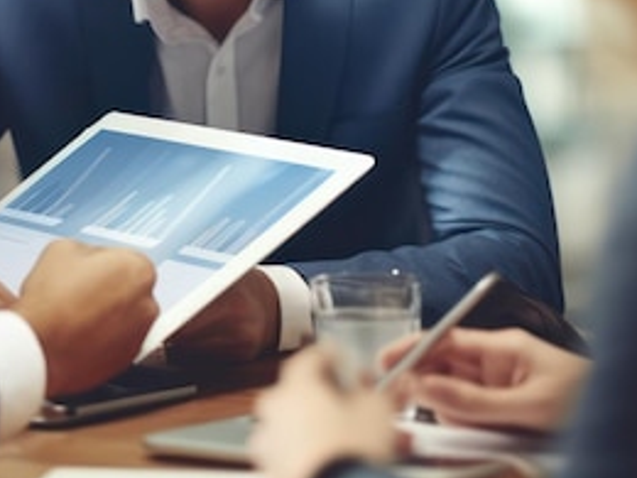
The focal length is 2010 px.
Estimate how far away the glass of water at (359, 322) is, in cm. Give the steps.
Edges: (365, 272), (365, 387)
Actual size ≈ 9.6 cm
Size in pixels = 387 − 272 = 115 px
Distance from the camera = focal length × actual size ÷ size in pixels = 2010 × 9.6 ÷ 115 = 167.8 cm
